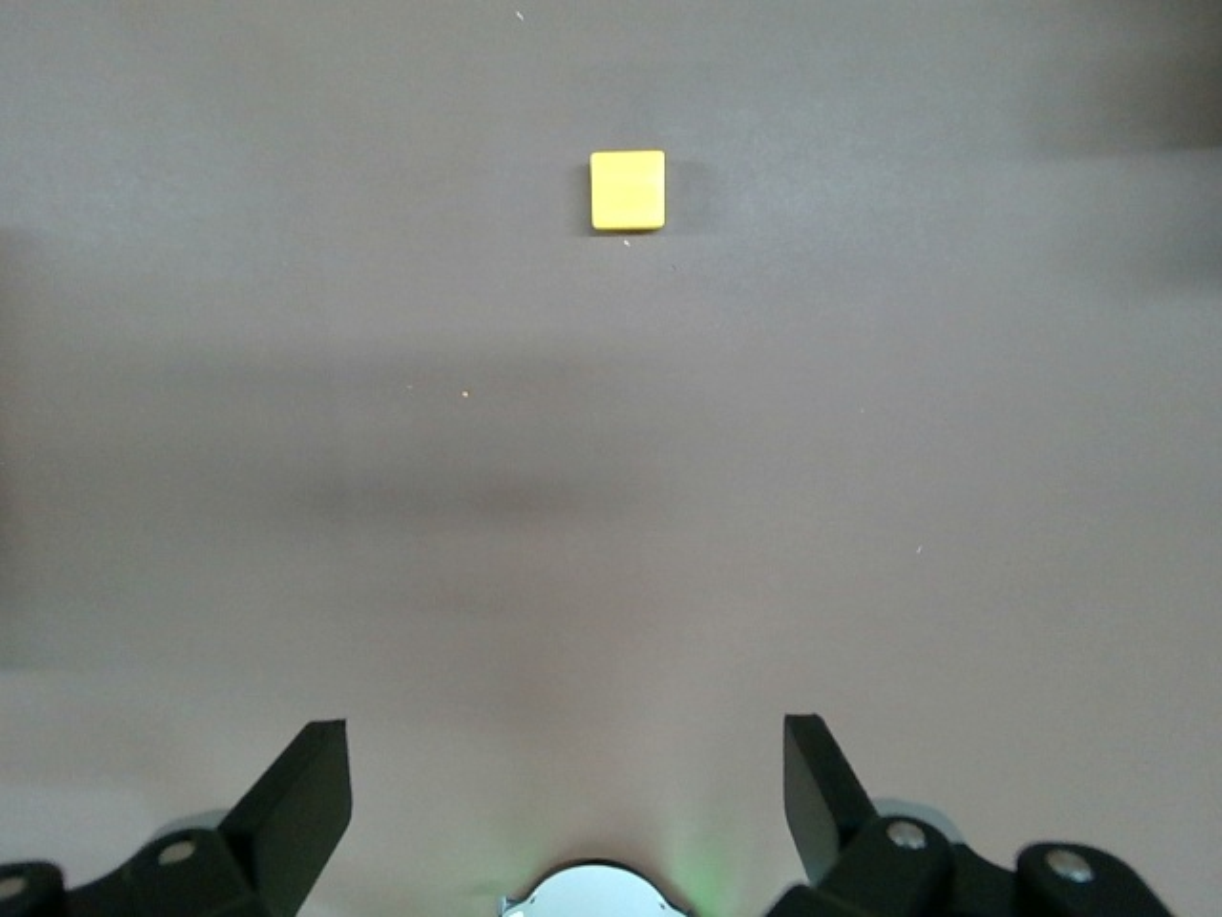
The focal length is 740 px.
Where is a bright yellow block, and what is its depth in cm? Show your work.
Position in the image: (625, 176)
Opposite edges: (627, 151), (627, 230)
Size in pixels = 230 - 151 = 79 px
Physical size: about 5.2 cm
Distance from the camera = focal length * physical size / size in pixels = 740 * 5.2 / 79 = 48.7 cm
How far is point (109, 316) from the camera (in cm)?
59.0
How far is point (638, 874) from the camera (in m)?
0.709
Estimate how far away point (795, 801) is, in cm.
13.7
